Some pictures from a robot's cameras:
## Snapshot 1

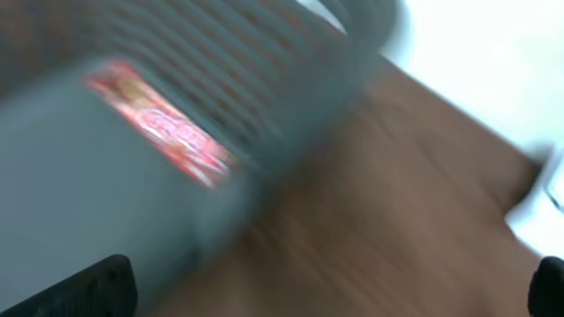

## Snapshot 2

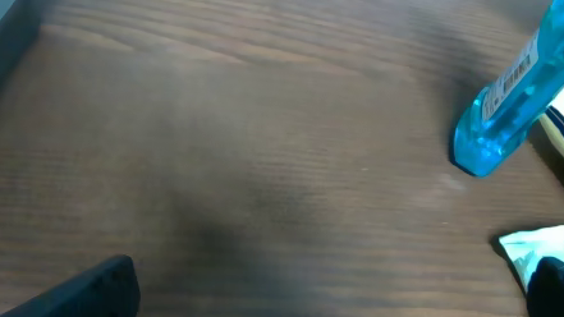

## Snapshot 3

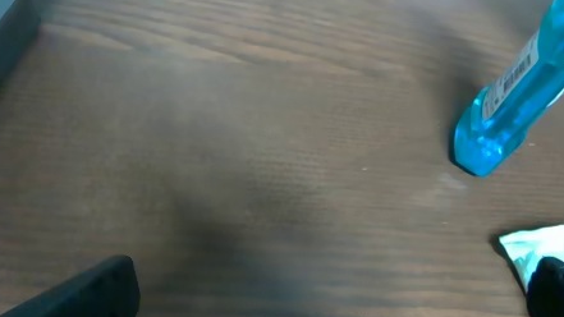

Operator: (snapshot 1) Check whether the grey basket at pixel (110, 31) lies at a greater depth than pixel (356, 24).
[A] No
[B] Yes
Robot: B
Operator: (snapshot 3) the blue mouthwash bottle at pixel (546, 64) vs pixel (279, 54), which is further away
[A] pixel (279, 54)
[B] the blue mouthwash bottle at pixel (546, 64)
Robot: A
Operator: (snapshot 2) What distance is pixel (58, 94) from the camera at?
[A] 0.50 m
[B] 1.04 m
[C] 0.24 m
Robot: C
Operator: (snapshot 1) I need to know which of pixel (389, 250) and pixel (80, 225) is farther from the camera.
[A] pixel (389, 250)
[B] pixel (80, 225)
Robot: A
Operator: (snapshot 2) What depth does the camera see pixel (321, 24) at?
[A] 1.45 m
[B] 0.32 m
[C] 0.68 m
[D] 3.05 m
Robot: B
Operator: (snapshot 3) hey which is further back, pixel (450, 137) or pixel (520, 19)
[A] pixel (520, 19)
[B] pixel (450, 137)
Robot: A
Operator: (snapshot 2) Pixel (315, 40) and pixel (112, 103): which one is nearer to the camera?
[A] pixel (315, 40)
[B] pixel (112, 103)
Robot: B
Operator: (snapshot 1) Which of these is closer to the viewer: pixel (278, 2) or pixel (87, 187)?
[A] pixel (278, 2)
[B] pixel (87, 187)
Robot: A
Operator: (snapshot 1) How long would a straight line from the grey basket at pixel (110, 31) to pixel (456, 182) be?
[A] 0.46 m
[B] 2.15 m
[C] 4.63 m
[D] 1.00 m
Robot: A
